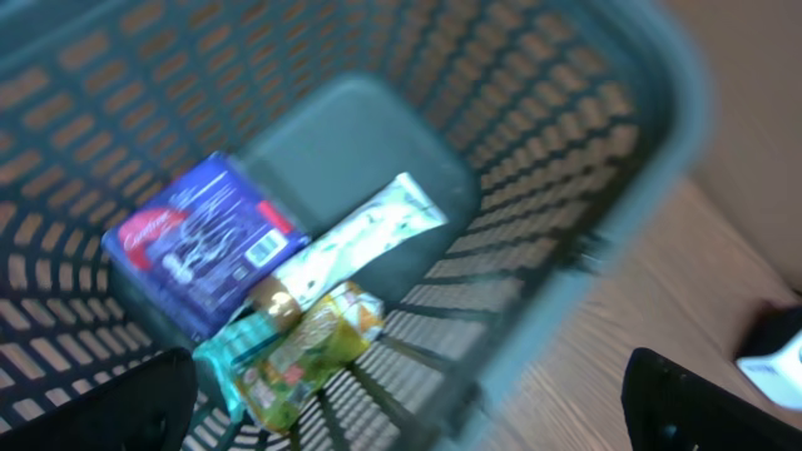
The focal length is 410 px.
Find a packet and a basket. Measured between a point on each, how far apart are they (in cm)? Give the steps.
Packet: pixel (282, 377), depth ≈ 33.6 cm
Basket: pixel (524, 99), depth ≈ 36.1 cm
Gap in the image plane ≈ 31.6 cm
Depth gap = 36.1 − 33.6 = 2.5 cm
Straight-line distance = √(gap in the image plane² + depth gap²) = √(31.6² + 2.5²) = 31.7 cm
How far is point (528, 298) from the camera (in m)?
0.209
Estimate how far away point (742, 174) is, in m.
0.552
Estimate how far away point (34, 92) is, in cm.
22.2
